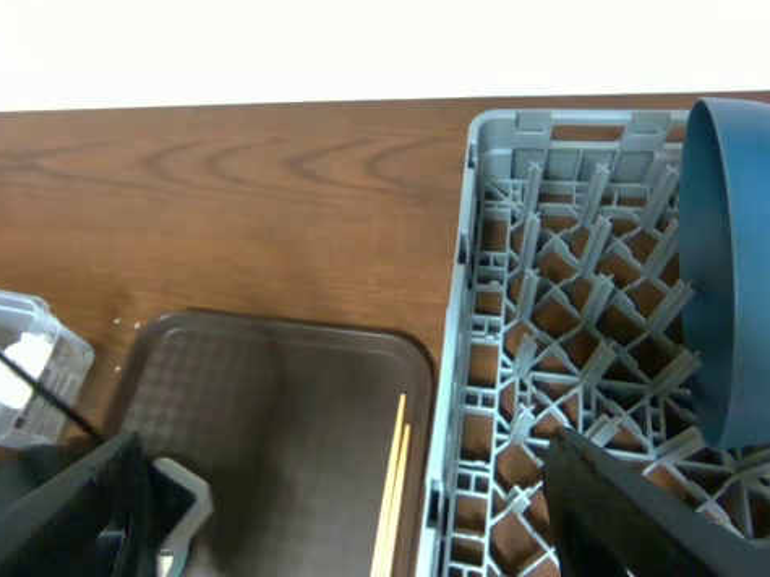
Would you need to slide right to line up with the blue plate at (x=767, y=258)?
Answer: yes
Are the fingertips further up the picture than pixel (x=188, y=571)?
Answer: Yes.
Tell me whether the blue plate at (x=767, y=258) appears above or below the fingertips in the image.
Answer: Above.
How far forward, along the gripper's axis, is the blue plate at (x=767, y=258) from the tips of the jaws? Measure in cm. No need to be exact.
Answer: Approx. 13 centimetres.
